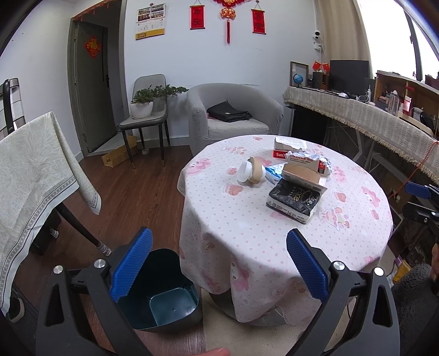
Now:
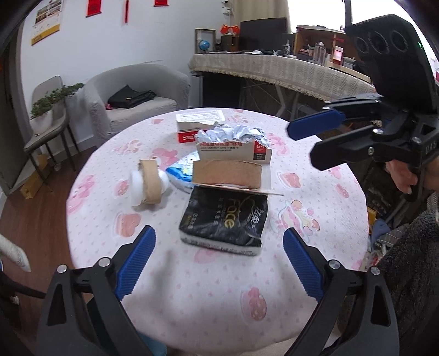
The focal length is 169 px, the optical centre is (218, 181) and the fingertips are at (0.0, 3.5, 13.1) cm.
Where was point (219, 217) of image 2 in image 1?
[291, 194]
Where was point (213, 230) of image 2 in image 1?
[287, 199]
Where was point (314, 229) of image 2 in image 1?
[345, 225]
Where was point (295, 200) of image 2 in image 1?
[338, 207]
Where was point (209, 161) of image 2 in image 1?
[293, 165]
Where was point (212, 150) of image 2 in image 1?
[296, 160]
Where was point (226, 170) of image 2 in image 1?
[301, 171]
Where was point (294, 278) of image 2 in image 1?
[324, 244]
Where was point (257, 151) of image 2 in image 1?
[320, 167]
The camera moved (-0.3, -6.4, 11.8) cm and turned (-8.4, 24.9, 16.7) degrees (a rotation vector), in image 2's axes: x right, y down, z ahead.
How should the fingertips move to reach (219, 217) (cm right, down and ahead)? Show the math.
Same point in image 1: (291, 194)
Lens distortion: small
Corrected for the turn = (291, 194) rotated by (8.4, -24.9, -16.7) degrees = (212, 159)
Disparity in y = 159 − 217 = -58 px
Pixels from centre = 159 − 181 = -22 px
Depth = (focal length × move down − pixels from centre × move ahead) / disparity = (169 × (-6.4) − (-22) × 11.8) / (-58) = (-1081.6 − (-259.6)) / (-58) = -822 / (-58) = 14.2 cm
Right of the camera = (x − centre x) × depth / focal length = (219 − 218) × 14.2 / 169 = 0.1 cm
Down from the camera = (y − centre y) × depth / focal length = (217 − 181) × 14.2 / 169 = 3.0 cm
Offset = (right, down, depth) − fingertips = (0.1, 3.0, 14.2) − (0.0, 3.5, 13.1) = (0.1, -0.5, 1.1) cm
Would the fingertips close on that exact spot? maybe
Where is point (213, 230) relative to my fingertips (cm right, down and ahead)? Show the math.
Same point in image 1: (287, 199)
Lens distortion: small
Corrected for the turn = (287, 199) rotated by (8.4, -24.9, -16.7) degrees = (209, 165)
Disparity in y = 165 − 230 = -65 px
Pixels from centre = 165 − 181 = -16 px
Depth = (focal length × move down − pixels from centre × move ahead) / disparity = (169 × (-6.4) − (-16) × 11.8) / (-65) = (-1081.6 − (-188.8)) / (-65) = -892.8 / (-65) = 13.7 cm
Right of the camera = (x − centre x) × depth / focal length = (213 − 218) × 13.7 / 169 = -0.4 cm
Down from the camera = (y − centre y) × depth / focal length = (230 − 181) × 13.7 / 169 = 4.0 cm
Offset = (right, down, depth) − fingertips = (-0.4, 4.0, 13.7) − (0.0, 3.5, 13.1) = (-0.4, 0.5, 0.6) cm
Would the fingertips close on that exact spot? yes
